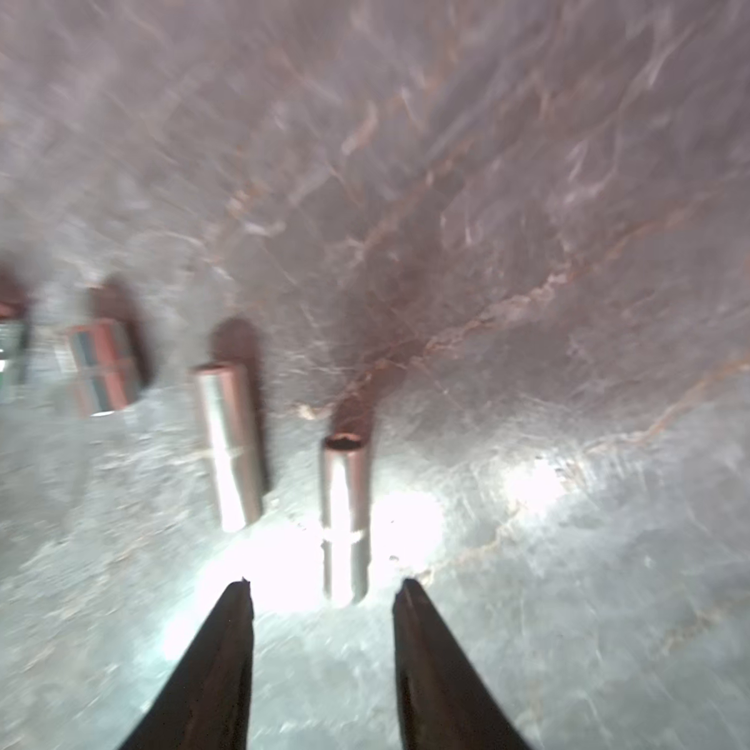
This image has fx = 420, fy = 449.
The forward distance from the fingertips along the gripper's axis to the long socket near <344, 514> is 0.032 metres.
